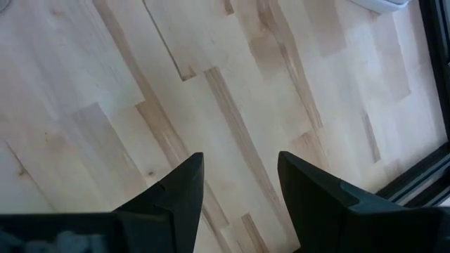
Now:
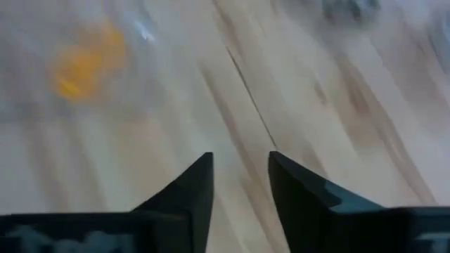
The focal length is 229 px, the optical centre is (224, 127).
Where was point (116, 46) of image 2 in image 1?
out of view
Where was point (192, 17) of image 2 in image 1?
out of view
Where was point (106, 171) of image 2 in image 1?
out of view
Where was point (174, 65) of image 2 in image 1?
out of view
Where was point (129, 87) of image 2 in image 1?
out of view
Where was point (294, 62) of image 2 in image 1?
out of view
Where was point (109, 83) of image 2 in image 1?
out of view
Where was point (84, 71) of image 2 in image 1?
out of view
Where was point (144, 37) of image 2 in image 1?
out of view
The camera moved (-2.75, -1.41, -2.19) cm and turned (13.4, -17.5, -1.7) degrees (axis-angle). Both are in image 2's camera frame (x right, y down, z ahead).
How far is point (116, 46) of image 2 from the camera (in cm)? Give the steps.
In image 1: out of view, so can't triangulate
Depth ≈ 29.5 cm
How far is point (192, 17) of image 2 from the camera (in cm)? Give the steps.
In image 1: out of view, so can't triangulate
Depth ≈ 29.7 cm
